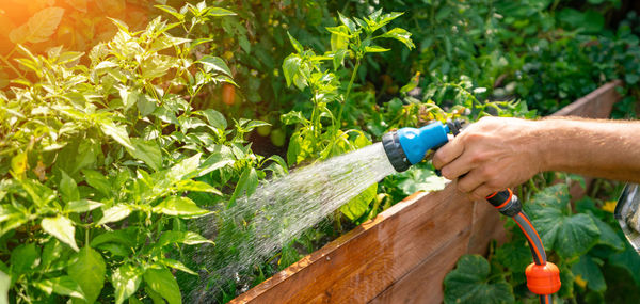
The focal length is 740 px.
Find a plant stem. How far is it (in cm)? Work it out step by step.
Location: (348, 91)
Edge pixels: (338, 128), (358, 57)
Apparent size = √((358 − 338)² + (128 − 57)²) = 74 px
Physical size ≈ 10.1 cm
Depth = focal length × physical size ÷ apparent size = 740 × 10.1 ÷ 74 = 101.0 cm
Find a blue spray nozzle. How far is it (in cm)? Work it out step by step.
Location: (416, 143)
Edge pixels: (387, 155), (462, 123)
Apparent size = √((462 − 387)² + (155 − 123)²) = 82 px
Physical size ≈ 10.1 cm
Depth = focal length × physical size ÷ apparent size = 740 × 10.1 ÷ 82 = 91.1 cm
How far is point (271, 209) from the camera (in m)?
0.985
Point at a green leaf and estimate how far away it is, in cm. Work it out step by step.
Location: (561, 223)
Edge pixels: (537, 194), (586, 251)
Apparent size = √((586 − 537)² + (251 − 194)²) = 75 px
Physical size ≈ 12.7 cm
Depth = focal length × physical size ÷ apparent size = 740 × 12.7 ÷ 75 = 125.3 cm
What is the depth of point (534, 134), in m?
0.923
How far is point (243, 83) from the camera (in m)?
1.237
